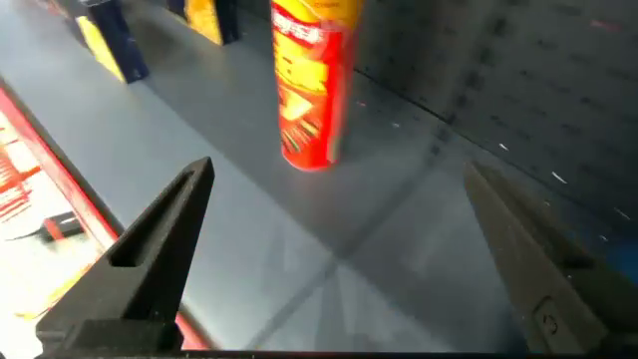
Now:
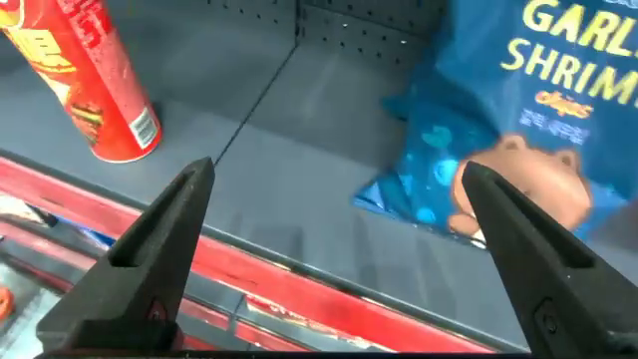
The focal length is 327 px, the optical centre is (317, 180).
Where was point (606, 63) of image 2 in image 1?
out of view
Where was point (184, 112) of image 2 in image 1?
[285, 222]
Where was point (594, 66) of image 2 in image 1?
out of view
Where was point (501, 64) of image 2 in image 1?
out of view
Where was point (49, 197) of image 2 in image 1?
hidden
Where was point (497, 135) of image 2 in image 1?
out of view
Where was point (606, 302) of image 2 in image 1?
on the gripper
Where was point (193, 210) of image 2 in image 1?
on the gripper
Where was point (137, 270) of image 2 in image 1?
on the gripper
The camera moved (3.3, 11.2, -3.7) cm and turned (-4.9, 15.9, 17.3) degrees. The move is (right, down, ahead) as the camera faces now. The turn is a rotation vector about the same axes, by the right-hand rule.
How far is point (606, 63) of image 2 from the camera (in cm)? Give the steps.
In image 1: out of view, so can't triangulate
Depth by eye ~ 18.5 cm
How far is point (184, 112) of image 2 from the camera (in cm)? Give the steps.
In image 1: (285, 222)
Lens distortion: small
Without the rotation = (285, 222) rotated by (4.9, -15.9, -17.3) degrees = (201, 218)
Disparity in y = 218 - 112 = 106 px
Pixels from centre = 218 - 180 = 38 px
Depth = (focal length * move down - pixels from centre * move ahead) / disparity = (327 * 11.2 - 38 * (-3.7)) / 106 = (3662.4 - (-140.6)) / 106 = 3803 / 106 = 35.9 cm
